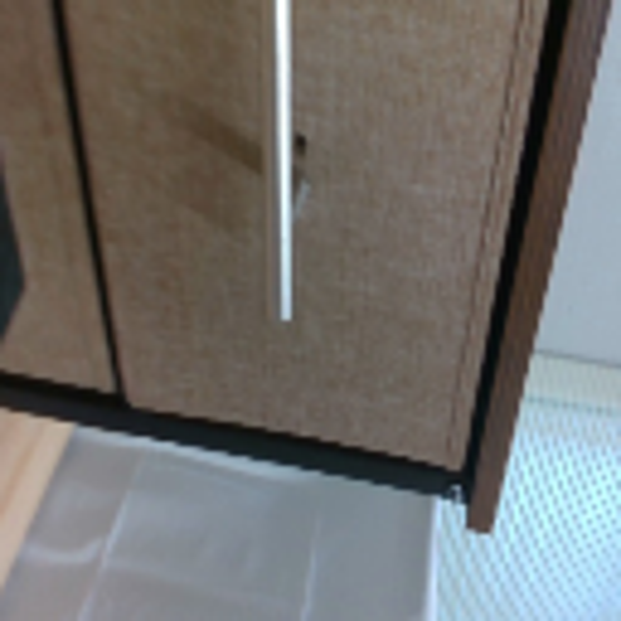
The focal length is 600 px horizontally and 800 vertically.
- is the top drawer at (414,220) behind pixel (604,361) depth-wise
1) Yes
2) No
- 2
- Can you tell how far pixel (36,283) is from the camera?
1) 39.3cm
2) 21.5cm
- 1
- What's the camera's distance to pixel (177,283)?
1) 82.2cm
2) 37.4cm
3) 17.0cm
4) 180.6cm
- 2
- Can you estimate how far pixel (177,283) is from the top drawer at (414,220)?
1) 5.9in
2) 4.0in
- 1
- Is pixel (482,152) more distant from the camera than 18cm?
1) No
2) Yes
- 2
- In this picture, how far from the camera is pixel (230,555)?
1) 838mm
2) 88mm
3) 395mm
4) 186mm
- 1
